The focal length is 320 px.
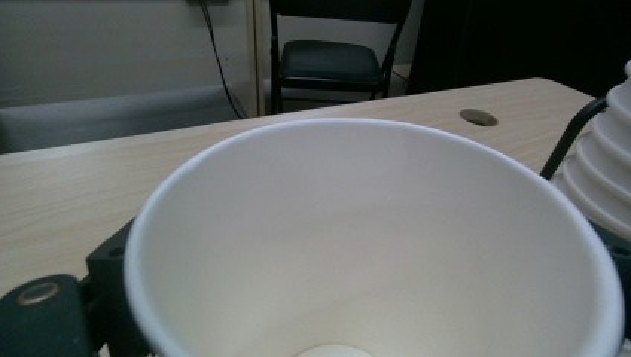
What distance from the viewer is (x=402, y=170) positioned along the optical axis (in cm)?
9.9

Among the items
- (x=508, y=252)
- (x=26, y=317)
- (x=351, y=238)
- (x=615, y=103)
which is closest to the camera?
(x=26, y=317)

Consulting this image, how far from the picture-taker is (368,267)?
0.370 feet

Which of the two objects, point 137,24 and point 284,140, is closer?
point 284,140

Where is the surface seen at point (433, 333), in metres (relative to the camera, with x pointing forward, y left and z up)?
(0.103, -0.038, -0.050)

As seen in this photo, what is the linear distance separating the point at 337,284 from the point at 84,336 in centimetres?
8.1

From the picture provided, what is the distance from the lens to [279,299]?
106 millimetres

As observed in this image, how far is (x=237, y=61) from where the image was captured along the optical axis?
4.488 feet

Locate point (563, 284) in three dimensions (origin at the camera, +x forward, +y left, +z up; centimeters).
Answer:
(6.5, -5.0, -2.2)

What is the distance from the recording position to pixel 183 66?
1.284 meters

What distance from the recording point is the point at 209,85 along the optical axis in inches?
54.19

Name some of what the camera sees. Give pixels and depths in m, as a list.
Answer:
- cup (372, 238): 0.108 m

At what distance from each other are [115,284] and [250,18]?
1.394 metres

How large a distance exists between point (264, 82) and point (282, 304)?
146.3 centimetres

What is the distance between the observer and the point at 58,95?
1.176 meters

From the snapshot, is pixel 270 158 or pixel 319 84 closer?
pixel 270 158

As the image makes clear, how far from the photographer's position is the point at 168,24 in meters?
1.175

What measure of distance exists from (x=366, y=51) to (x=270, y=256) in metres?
1.363
